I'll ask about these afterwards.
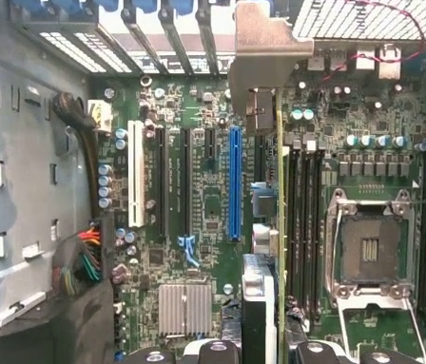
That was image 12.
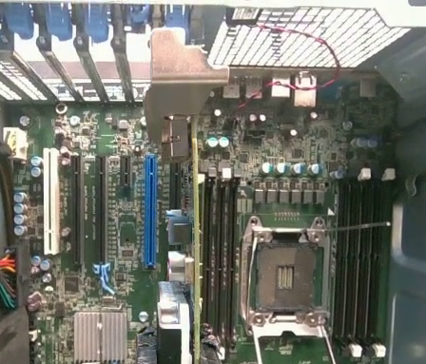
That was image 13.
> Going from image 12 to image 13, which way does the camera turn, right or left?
right
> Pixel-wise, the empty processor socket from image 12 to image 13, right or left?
left
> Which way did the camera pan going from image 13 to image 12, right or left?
left
